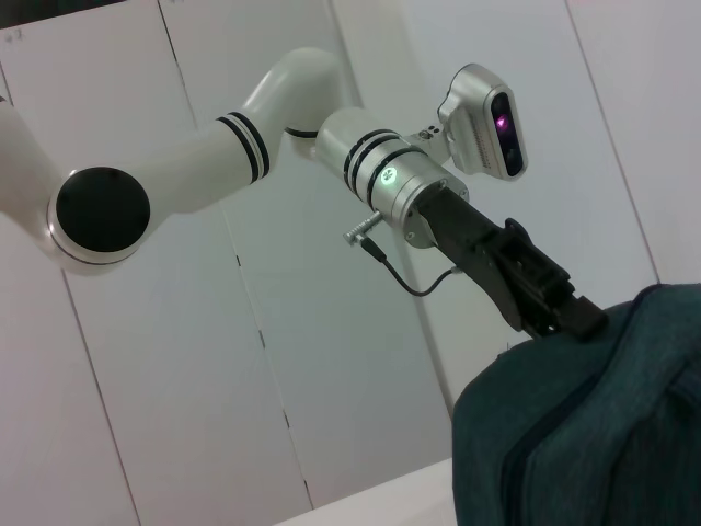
**Question:** Quick one: depth of the spot at (111,312)? Roughly is fine.
**Answer:** 1.5 m.

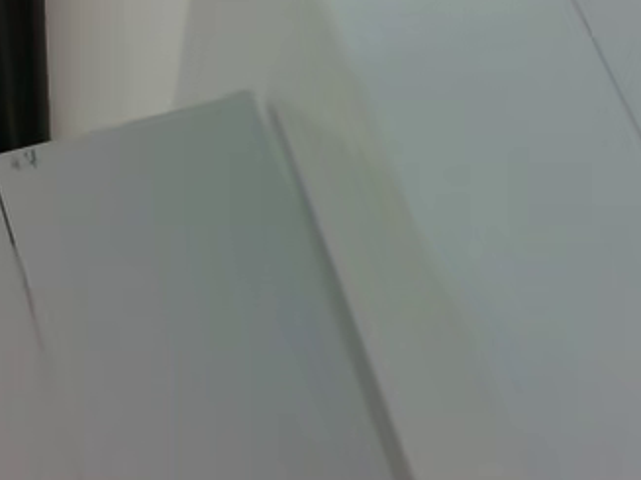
**Question:** Quick one: depth of the spot at (589,394)? Roughly is fine.
**Answer:** 0.9 m.

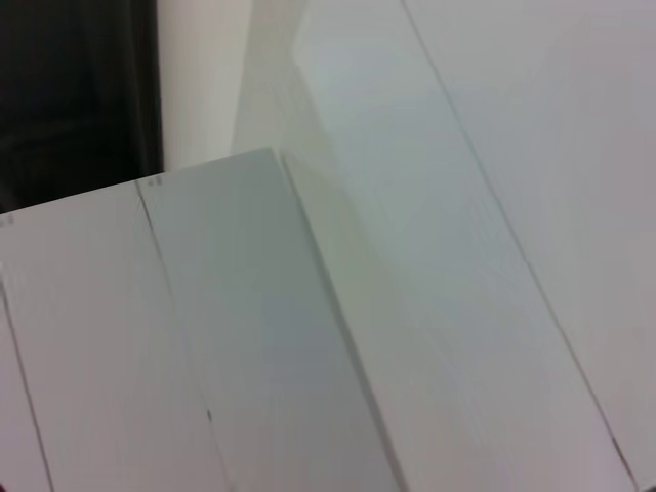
**Question:** Quick one: depth of the spot at (540,70)? Roughly is fine.
**Answer:** 0.6 m.

